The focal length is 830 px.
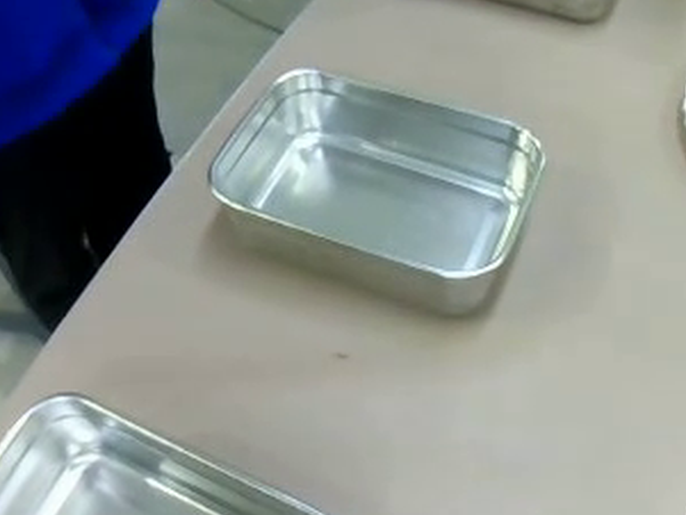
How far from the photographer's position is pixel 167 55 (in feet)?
6.65

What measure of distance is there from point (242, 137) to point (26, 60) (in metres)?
0.31

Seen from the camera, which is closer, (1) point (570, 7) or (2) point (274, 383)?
(2) point (274, 383)

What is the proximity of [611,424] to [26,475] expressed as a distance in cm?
31.9

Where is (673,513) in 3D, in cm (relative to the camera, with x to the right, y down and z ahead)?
(17.6, 13.7, 40.3)

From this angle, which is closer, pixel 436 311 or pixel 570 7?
pixel 436 311

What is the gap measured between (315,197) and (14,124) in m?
0.38

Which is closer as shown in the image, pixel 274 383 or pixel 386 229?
pixel 274 383

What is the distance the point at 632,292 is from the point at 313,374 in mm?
202

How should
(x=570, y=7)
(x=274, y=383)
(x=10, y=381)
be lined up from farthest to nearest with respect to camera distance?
(x=10, y=381) > (x=570, y=7) > (x=274, y=383)

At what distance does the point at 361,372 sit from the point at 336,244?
74mm

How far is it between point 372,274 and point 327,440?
9.9 centimetres

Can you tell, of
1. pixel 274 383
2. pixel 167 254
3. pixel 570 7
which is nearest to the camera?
pixel 274 383

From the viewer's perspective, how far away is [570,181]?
54.6 cm

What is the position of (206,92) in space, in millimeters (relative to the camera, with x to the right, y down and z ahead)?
(-330, -397, 1943)

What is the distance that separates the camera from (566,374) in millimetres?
459

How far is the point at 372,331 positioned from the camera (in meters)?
0.48

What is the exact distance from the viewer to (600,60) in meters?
0.62

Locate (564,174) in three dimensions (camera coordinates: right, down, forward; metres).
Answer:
(0.151, -0.058, 0.550)

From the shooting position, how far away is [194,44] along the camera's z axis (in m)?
2.04

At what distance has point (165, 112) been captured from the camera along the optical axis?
1.91 meters

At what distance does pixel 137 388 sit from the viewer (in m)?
0.46

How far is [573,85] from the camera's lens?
1.986ft
